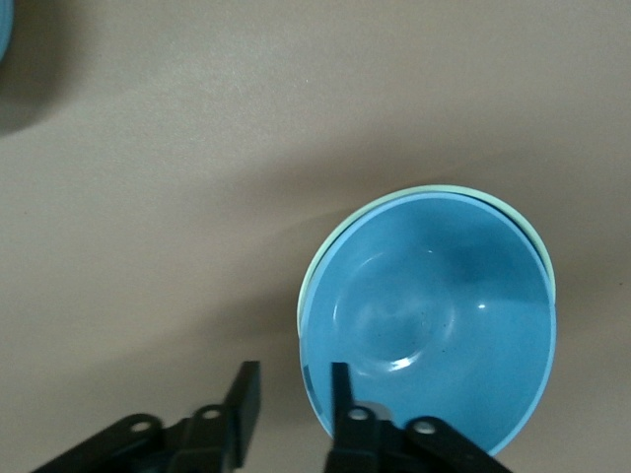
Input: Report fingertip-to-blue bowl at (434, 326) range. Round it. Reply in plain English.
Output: That's about 11 cm.
